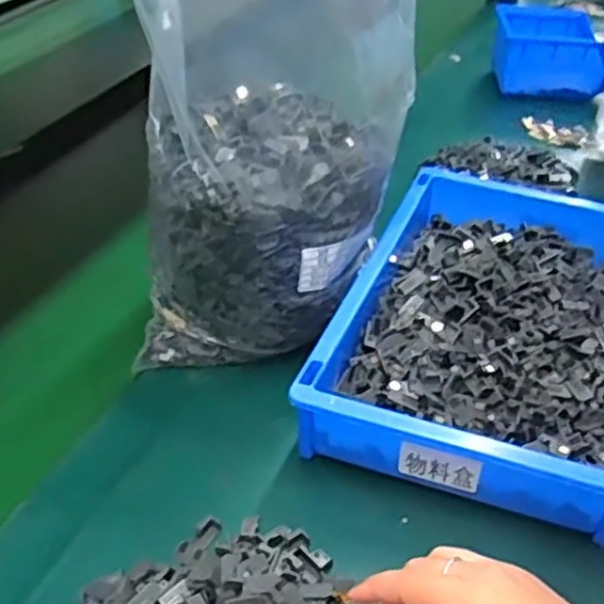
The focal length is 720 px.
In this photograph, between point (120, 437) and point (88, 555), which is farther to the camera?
point (120, 437)

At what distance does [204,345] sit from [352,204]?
14.7 cm

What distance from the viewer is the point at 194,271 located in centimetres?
49.3

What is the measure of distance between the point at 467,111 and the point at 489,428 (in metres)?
0.581

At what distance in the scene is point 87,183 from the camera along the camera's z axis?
835 mm

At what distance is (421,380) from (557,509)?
0.120 meters

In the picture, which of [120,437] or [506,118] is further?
[506,118]

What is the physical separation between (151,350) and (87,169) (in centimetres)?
35.3

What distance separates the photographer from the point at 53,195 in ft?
2.687

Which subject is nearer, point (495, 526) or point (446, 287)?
point (495, 526)

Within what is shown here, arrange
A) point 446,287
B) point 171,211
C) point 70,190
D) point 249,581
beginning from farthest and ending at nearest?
point 70,190
point 446,287
point 171,211
point 249,581

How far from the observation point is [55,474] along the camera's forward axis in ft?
1.482

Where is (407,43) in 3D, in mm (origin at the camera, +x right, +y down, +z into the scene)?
(71, -162, 507)

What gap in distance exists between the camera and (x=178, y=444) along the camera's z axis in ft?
1.549

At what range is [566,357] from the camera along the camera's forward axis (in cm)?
49.4

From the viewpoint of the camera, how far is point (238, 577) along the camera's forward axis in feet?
1.207

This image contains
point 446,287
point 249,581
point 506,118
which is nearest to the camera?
point 249,581

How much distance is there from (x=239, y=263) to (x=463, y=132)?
1.618ft

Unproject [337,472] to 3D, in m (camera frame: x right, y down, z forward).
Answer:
(0.023, 0.112, 0.460)

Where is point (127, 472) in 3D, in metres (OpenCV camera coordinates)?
(-0.111, 0.110, 0.454)

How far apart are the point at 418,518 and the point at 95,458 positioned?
0.211m

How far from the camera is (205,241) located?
0.471 meters

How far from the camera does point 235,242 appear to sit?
0.462m
